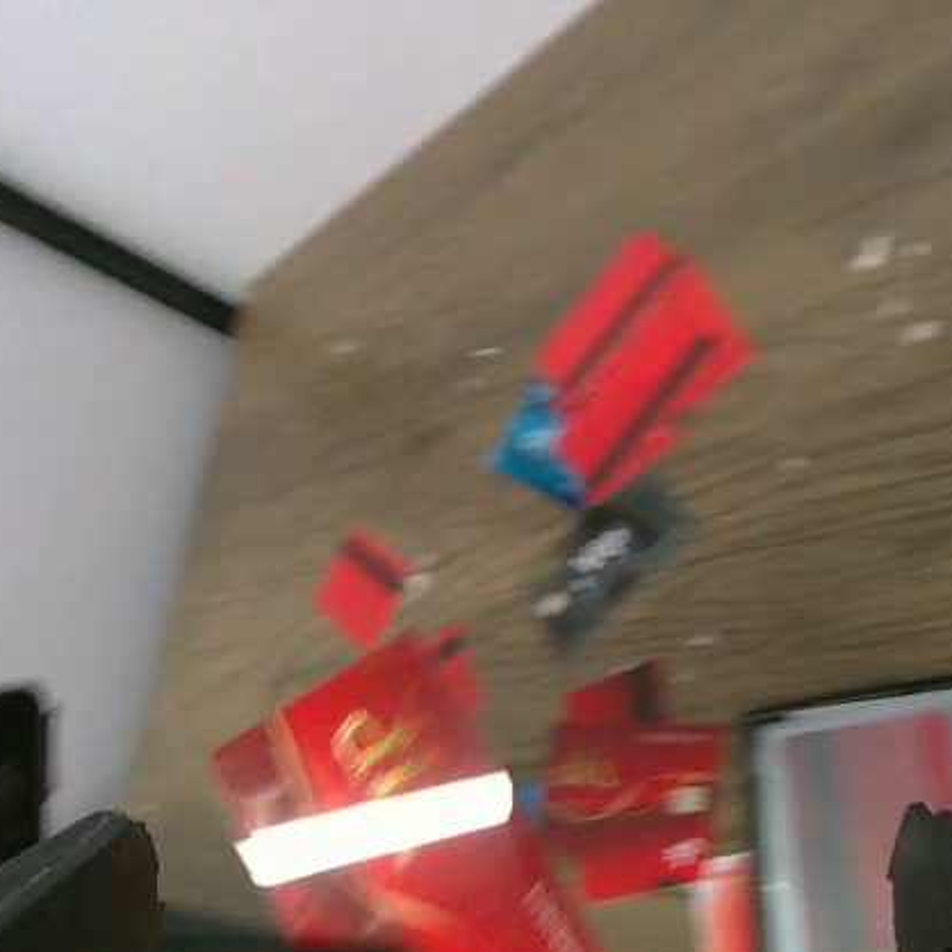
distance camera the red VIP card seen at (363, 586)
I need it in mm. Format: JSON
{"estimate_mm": 532}
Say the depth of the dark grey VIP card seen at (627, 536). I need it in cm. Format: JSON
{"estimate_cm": 38.7}
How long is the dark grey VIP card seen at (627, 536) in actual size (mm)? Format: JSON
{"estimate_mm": 82}
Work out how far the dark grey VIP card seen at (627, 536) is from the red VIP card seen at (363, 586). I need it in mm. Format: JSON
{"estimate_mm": 202}
